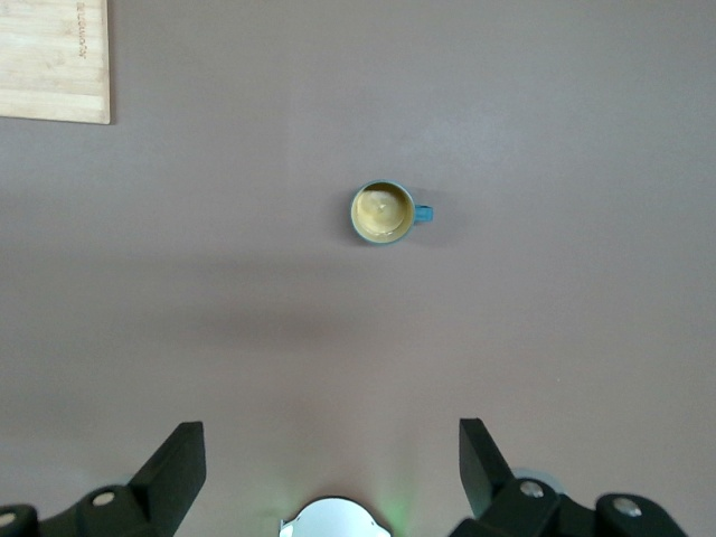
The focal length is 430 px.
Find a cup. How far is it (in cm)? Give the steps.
Location: (384, 209)
Edges: (355, 229), (410, 195)
Apparent span = √((410 − 355)² + (229 − 195)²) = 65 px
Real span ≈ 9.2 cm
Depth = focal length × real span ÷ apparent span = 430 × 9.2 ÷ 65 = 60.9 cm
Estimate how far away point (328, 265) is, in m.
0.649
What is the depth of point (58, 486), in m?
0.738
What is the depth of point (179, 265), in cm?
65.8
